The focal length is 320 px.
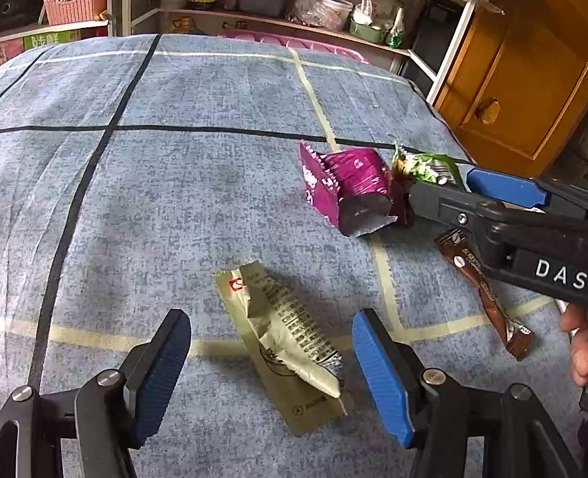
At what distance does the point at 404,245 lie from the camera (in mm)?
181

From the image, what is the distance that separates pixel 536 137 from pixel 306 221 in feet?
5.071

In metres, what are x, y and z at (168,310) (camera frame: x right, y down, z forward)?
(-0.055, 0.032, 0.129)

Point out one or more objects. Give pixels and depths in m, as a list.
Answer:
- brown stick packet [487, 293]: 0.165 m
- olive-tan wrapper [286, 344]: 0.122 m
- blue checked cloth [174, 191]: 0.169 m
- green crumpled wrapper [426, 167]: 0.163 m
- purple wrapper [347, 188]: 0.161 m
- pink basket [73, 5]: 0.561 m

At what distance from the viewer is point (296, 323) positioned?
12.4 cm

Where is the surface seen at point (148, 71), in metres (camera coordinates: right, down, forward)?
(-0.142, -0.165, 0.257)

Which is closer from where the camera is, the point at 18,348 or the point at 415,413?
the point at 415,413

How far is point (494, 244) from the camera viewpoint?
10.2 centimetres

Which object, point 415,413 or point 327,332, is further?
point 327,332

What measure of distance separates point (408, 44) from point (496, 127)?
0.516m

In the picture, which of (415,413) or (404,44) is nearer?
(415,413)

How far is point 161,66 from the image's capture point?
267 millimetres

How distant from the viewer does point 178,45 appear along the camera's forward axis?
0.996ft

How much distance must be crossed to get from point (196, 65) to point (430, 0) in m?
1.226

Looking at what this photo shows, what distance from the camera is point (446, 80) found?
101.7cm

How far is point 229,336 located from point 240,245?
4.8 centimetres

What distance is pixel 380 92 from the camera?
0.324m

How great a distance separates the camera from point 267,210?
17.6cm
